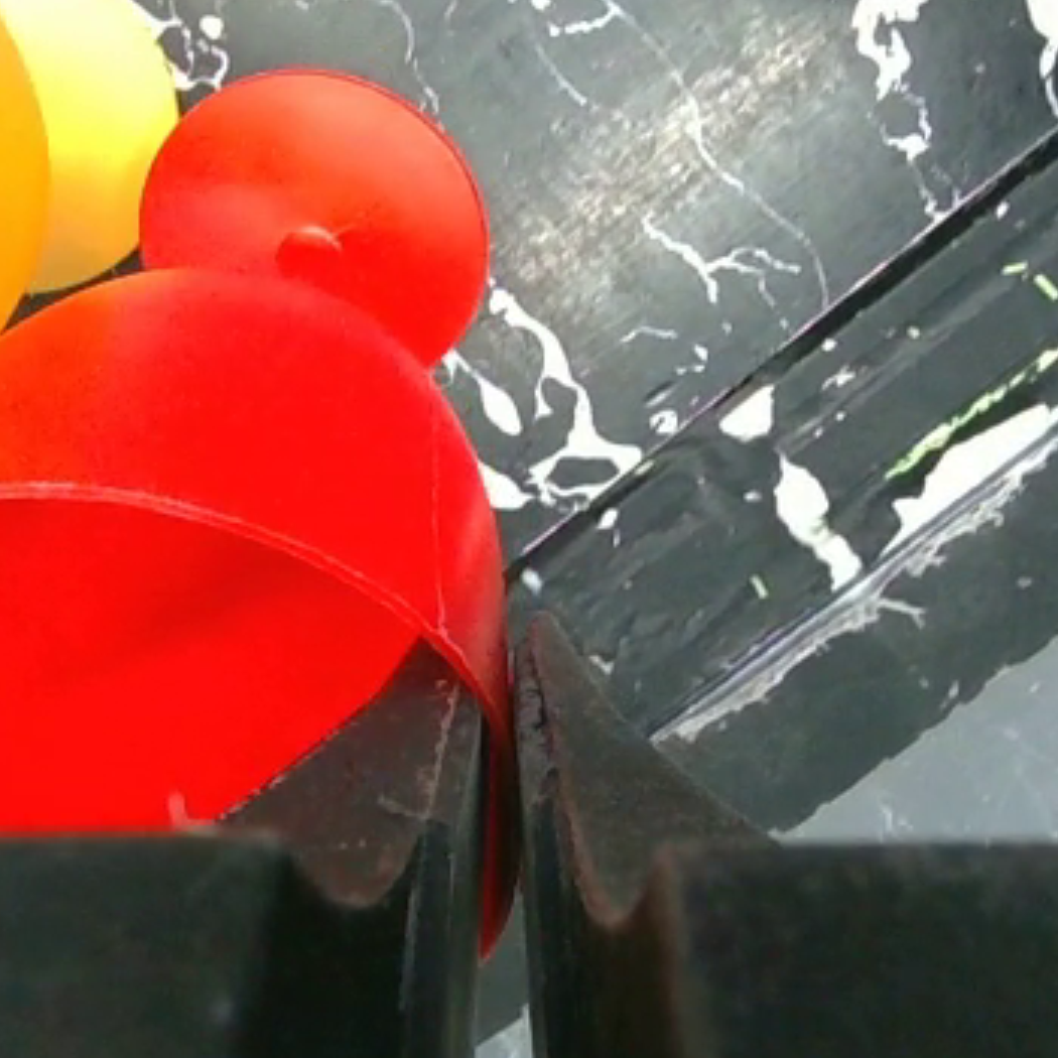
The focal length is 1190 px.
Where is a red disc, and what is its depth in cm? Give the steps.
Position in the image: (315, 204)
Edges: (168, 144), (488, 255)
Size in the image = sqrt((488 - 168)^2 + (255 - 144)^2) = 339 px
Actual size ≈ 7.2 cm
Distance from the camera = focal length * actual size / size in the image = 1190 * 7.2 / 339 = 25.3 cm
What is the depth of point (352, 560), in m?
0.103
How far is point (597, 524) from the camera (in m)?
0.315
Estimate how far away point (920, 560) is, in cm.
32.6
